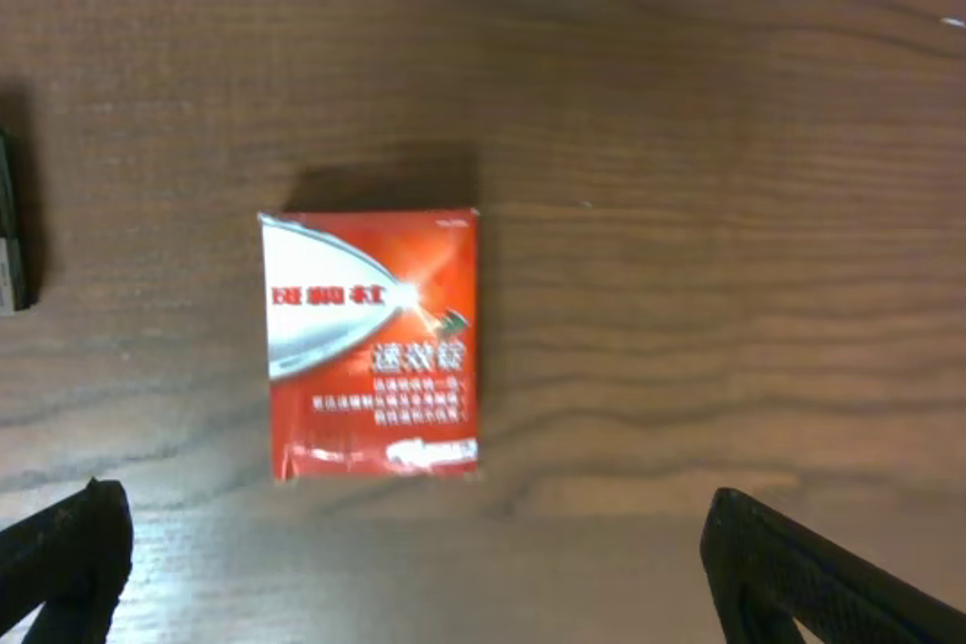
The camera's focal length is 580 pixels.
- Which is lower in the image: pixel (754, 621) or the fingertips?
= pixel (754, 621)
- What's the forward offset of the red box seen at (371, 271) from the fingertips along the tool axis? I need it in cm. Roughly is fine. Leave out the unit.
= 10
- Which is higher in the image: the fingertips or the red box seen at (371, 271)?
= the red box seen at (371, 271)
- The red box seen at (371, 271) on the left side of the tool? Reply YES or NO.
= YES
